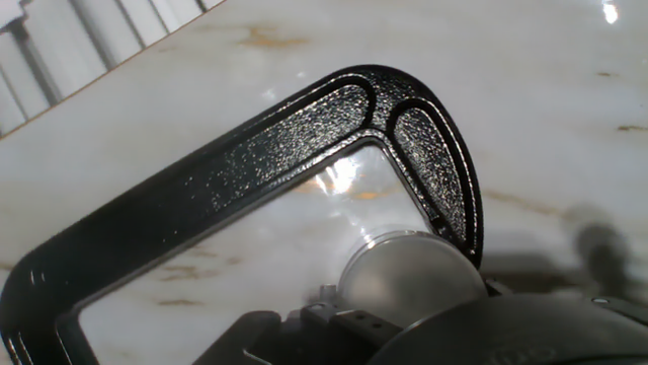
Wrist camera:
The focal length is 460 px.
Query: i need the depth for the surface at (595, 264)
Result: 271mm
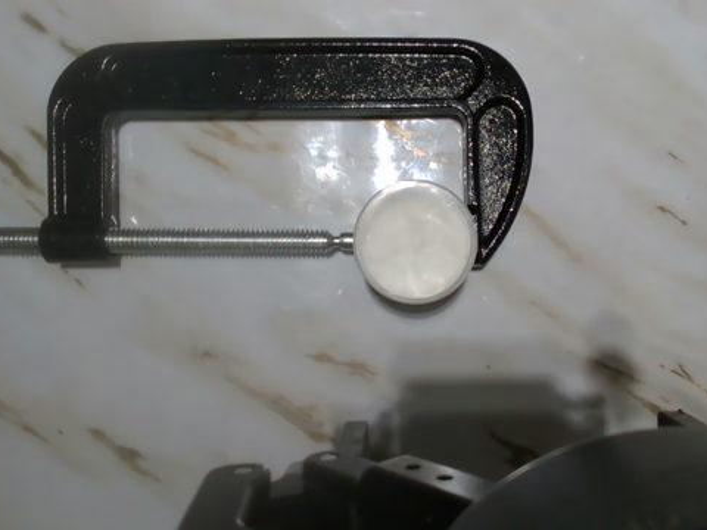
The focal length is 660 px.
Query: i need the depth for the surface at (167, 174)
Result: 432mm
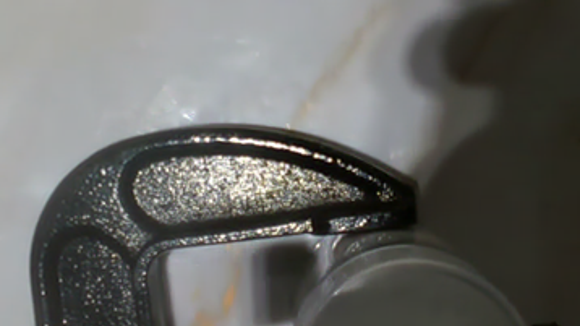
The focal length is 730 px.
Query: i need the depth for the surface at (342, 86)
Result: 268mm
